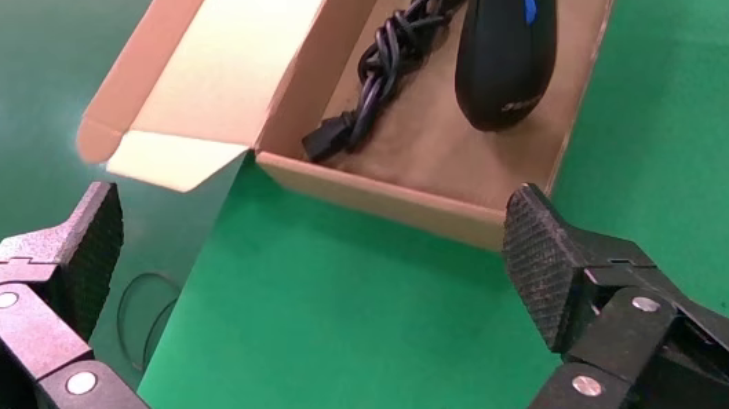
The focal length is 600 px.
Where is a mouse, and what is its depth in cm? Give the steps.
Location: (505, 66)
Endpoints: (459, 45), (556, 45)
Apparent span = 556 - 459 = 97 px
Actual span ≈ 4.9 cm
Depth = focal length · actual span / apparent span = 600 · 4.9 / 97 = 30.3 cm
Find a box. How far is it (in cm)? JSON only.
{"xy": [233, 73], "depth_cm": 46.5}
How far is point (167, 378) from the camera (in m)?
0.411
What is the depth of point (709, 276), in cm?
31.2
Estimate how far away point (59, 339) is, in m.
0.096
